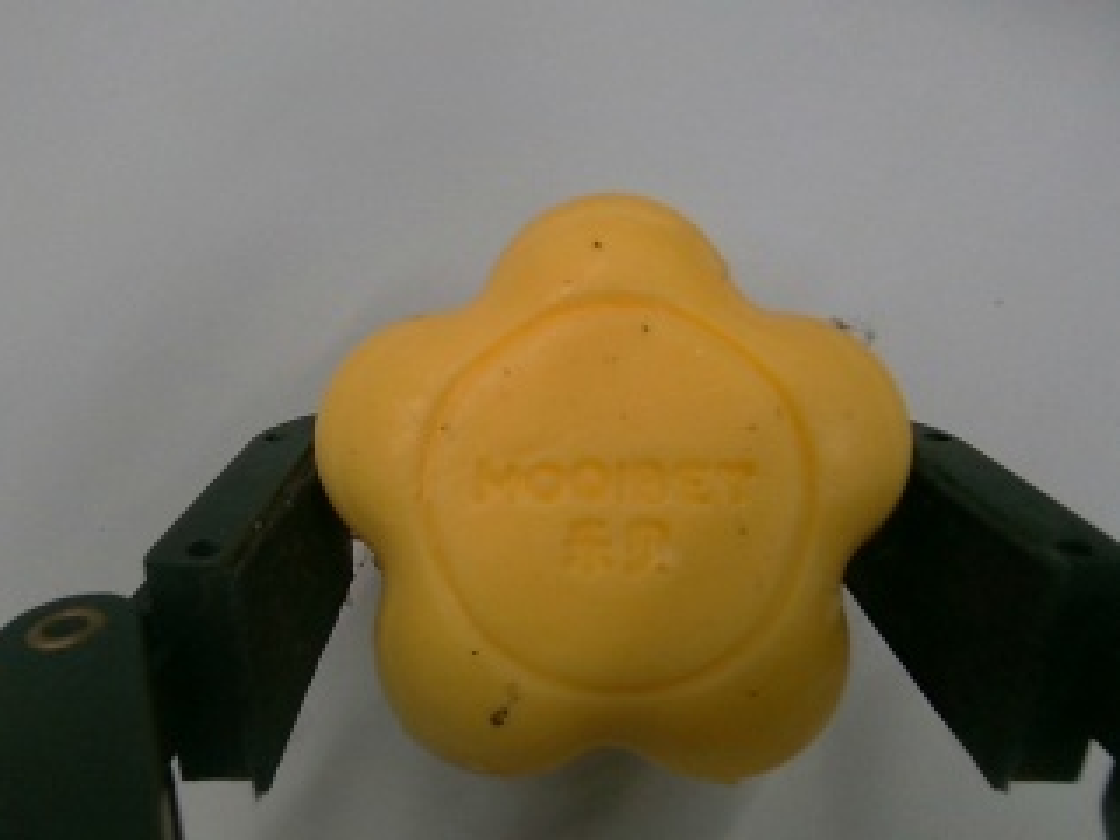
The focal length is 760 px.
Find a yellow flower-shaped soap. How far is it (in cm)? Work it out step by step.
Location: (614, 446)
Edge pixels: (325, 477), (899, 495)
Apparent size = √((899 − 325)² + (495 − 477)²) = 574 px
Actual size ≈ 5.6 cm
Depth = focal length × actual size / apparent size = 760 × 5.6 / 574 = 7.4 cm
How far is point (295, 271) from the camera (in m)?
0.138
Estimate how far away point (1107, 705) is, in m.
0.067
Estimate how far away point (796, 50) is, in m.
0.146
